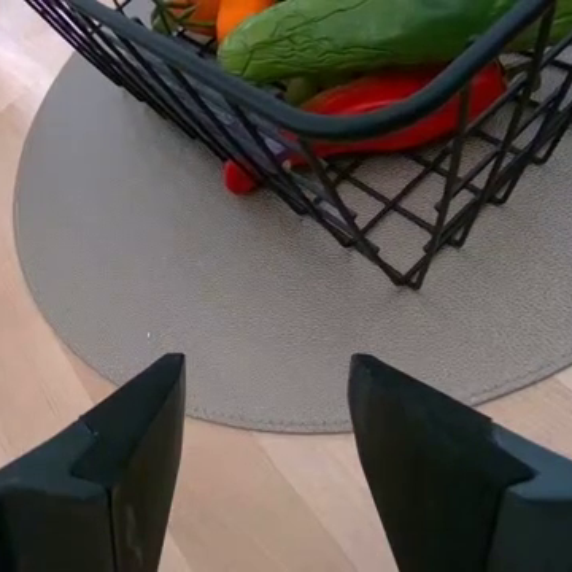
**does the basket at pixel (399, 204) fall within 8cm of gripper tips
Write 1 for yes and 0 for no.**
0

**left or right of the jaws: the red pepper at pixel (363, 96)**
Right

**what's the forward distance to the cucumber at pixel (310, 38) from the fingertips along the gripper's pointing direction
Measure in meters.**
0.146m

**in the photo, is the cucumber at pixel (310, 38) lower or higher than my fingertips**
Higher

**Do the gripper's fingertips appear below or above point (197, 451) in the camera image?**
Above

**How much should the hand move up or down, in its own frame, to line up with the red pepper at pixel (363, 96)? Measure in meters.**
0.055m up

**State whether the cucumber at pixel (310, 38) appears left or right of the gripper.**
Right

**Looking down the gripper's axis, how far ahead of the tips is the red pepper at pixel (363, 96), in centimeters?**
14.3cm

